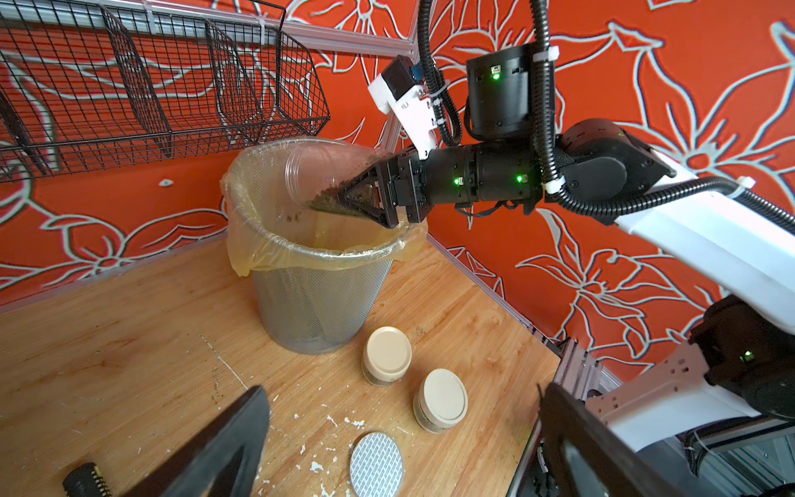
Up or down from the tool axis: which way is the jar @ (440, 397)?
Down

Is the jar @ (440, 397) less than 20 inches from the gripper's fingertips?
Yes

